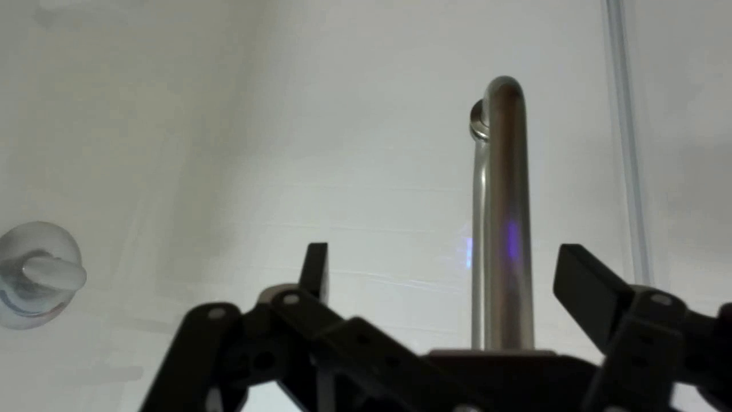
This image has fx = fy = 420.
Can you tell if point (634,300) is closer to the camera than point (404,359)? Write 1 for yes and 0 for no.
0
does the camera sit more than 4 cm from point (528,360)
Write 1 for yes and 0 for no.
1
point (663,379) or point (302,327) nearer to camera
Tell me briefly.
Point (663,379) is in front.
